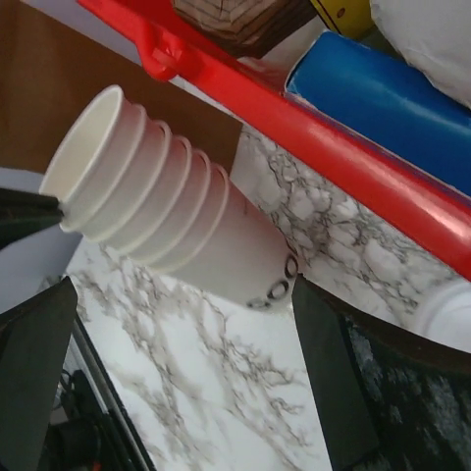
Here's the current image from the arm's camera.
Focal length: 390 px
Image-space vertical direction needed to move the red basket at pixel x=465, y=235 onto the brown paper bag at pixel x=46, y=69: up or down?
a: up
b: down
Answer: a: up
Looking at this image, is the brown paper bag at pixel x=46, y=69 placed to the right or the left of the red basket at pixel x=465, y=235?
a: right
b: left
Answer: b: left
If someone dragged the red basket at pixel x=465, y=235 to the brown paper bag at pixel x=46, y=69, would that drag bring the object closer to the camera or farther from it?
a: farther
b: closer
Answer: a: farther
